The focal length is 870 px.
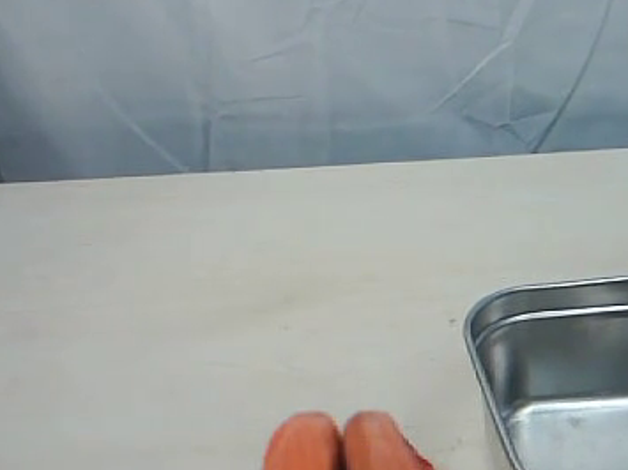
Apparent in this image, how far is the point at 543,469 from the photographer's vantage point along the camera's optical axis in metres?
0.383

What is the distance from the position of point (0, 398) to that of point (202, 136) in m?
0.353

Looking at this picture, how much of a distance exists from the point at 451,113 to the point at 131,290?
328mm

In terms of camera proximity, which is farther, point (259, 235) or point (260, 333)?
point (259, 235)

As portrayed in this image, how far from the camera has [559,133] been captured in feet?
2.418

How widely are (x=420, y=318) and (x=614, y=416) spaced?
12.2 cm

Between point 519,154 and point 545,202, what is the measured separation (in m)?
0.142

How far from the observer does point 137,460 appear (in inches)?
15.97

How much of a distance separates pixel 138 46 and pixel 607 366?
47.3 cm

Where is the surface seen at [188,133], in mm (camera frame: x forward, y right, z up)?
(756, -108, 88)

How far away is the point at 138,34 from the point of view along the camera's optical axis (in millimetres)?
718

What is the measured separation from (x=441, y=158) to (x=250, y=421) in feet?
1.280

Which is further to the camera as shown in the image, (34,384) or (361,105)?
(361,105)

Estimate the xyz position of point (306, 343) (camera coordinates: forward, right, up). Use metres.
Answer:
(0.479, -0.004, -0.060)

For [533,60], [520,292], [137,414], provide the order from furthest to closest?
1. [533,60]
2. [137,414]
3. [520,292]

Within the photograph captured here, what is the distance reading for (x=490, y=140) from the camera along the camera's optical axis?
743mm

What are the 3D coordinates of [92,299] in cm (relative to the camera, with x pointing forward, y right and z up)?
(53.6, -13.5, -4.0)

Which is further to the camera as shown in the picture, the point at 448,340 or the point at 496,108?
the point at 496,108

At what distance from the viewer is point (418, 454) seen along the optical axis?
380 millimetres

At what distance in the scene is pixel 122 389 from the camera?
45.3 cm

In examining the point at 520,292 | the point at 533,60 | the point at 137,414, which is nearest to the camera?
the point at 520,292

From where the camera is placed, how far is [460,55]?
0.710 meters

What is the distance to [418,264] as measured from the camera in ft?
1.800
